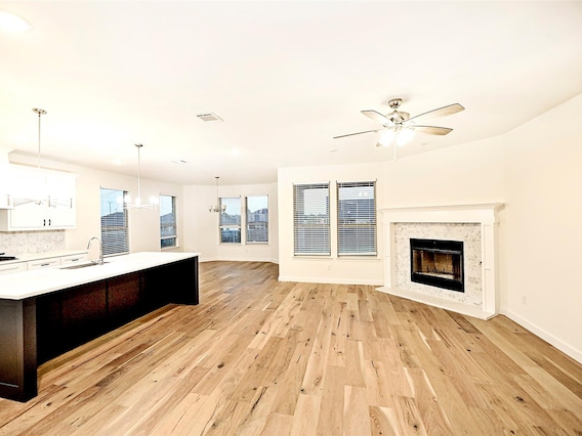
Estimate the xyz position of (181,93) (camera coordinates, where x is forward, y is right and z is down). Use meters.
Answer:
(2.70, -1.01, -1.15)

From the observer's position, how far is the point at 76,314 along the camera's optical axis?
3.24 metres

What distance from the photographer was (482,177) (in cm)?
458

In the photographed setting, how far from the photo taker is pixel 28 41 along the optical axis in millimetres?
1886

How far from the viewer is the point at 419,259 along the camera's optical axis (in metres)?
5.61

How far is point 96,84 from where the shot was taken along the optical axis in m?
2.48

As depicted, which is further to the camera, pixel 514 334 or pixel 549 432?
pixel 514 334

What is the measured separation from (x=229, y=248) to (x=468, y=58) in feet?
28.4

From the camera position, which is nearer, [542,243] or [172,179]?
[542,243]

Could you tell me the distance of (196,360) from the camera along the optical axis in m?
2.96

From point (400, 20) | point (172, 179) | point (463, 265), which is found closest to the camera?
point (400, 20)

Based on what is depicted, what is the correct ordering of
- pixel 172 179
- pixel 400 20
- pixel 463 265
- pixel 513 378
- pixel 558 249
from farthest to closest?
pixel 172 179, pixel 463 265, pixel 558 249, pixel 513 378, pixel 400 20

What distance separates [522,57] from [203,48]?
232 centimetres

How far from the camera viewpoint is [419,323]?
3977 millimetres

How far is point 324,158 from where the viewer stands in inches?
223

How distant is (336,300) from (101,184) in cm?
570

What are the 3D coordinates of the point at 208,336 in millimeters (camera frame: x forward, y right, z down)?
(3585, -1016, 1456)

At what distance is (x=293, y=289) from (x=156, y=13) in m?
5.08

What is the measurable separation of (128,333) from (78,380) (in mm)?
1100

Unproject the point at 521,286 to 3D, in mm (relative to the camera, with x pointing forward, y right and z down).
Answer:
(3939, 3040, 904)

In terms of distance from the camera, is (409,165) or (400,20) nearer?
(400,20)

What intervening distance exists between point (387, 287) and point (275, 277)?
259 centimetres

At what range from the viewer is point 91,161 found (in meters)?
5.58
